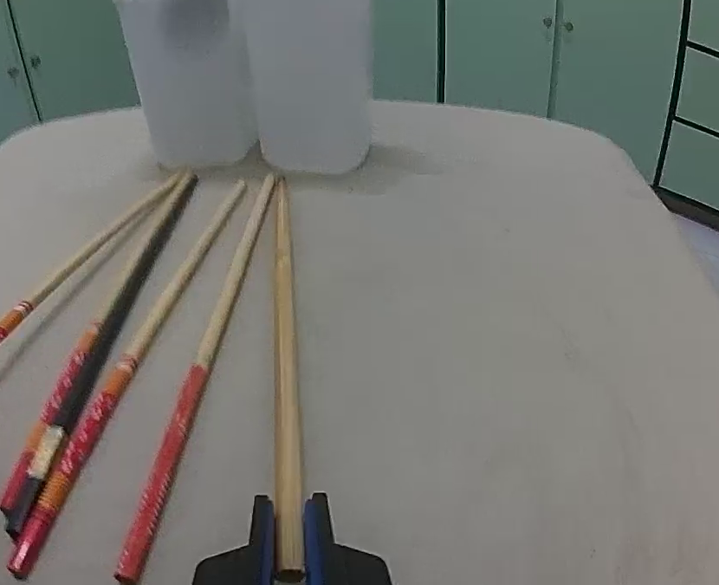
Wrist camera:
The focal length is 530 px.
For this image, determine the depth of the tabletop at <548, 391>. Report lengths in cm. The depth is 17.3cm.
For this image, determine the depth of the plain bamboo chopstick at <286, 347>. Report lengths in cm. The depth is 18.3cm.
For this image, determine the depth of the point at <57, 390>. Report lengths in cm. The depth is 16.5cm.
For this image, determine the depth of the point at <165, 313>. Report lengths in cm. The depth is 20.7cm.
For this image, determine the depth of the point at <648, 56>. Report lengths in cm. The depth is 124.6cm.
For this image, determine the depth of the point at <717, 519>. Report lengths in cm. The depth is 12.9cm.
